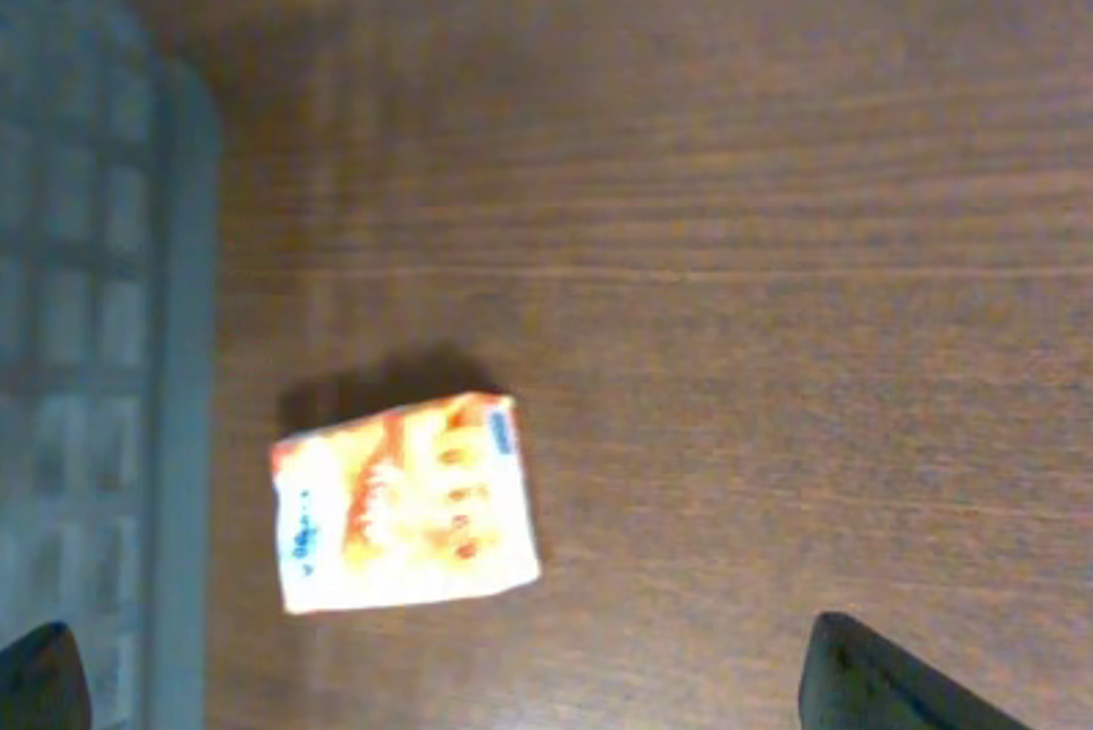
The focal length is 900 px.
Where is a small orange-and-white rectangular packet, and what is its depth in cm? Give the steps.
Pixel: (403, 508)
Edge pixels: (385, 410), (414, 603)
Apparent span = sqrt((414 - 385)**2 + (603 - 410)**2) = 195 px
True span ~ 5.4 cm
Distance from the camera = focal length * true span / apparent span = 900 * 5.4 / 195 = 24.9 cm
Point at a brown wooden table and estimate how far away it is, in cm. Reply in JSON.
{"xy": [890, 213], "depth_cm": 21.1}
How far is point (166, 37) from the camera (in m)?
0.353
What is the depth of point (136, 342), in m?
0.284
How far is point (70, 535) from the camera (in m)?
0.257
